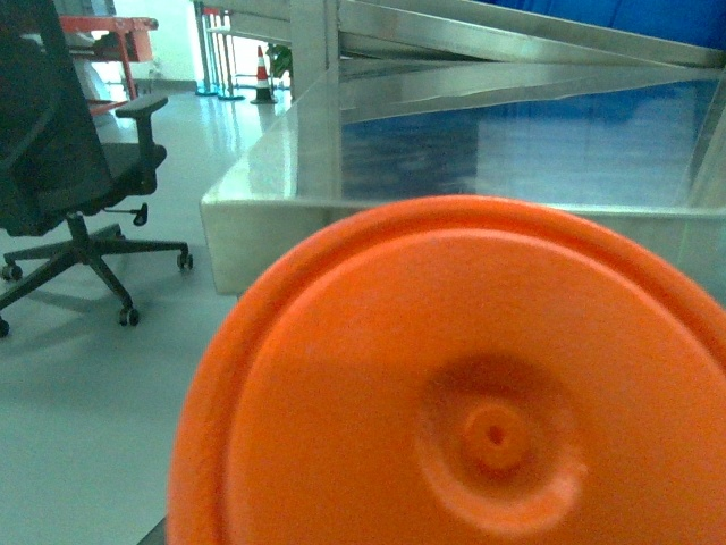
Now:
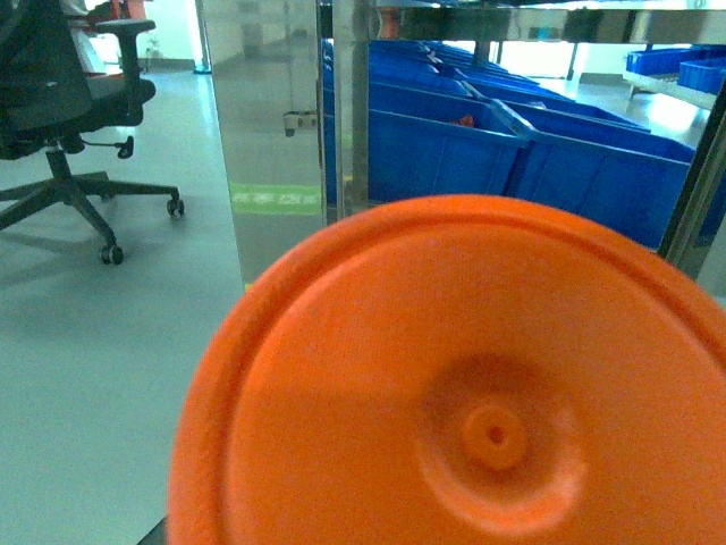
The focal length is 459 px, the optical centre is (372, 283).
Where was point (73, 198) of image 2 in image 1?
[90, 259]
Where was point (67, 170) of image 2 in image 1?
[85, 232]
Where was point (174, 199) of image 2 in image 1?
[183, 253]
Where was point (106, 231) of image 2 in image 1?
[121, 293]
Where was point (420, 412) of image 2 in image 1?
moved
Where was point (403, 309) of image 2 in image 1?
moved
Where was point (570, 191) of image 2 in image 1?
hidden
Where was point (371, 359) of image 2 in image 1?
moved
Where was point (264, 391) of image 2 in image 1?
moved
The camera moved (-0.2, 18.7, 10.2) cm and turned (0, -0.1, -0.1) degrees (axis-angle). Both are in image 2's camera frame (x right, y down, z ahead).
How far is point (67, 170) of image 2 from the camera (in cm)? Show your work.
Same point in image 1: (85, 232)
Lens distortion: small
With the camera's turn undone = (85, 232) rotated by (0, 0.1, 0.1) degrees = (86, 232)
Shift in y = 232 - 170 = 62 px
Pixels from centre = 232 - 283 = -51 px
Depth = (focal length * move down - pixels from centre * move ahead) / shift = (459 * 18.7 - (-51) * 10.2) / 62 = (8583.3 - (-520.2)) / 62 = 9103.5 / 62 = 146.8 cm
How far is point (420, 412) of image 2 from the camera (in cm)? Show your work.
Same point in image 1: it moved, so can't triangulate
Estimated depth: about 7.7 cm
